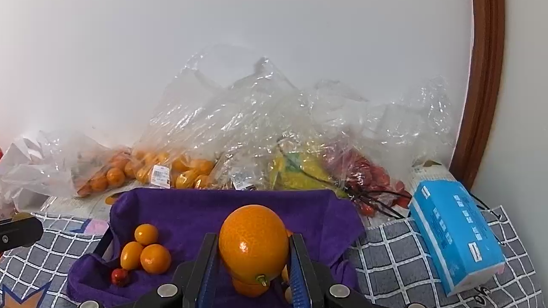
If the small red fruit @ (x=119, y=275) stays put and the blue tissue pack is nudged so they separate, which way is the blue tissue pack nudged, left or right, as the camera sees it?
Right
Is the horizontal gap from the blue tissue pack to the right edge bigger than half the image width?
No
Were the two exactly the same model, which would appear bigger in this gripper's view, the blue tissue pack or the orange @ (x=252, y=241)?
The orange
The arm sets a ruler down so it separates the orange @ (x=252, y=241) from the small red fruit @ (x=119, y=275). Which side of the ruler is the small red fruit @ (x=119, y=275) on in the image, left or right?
Left
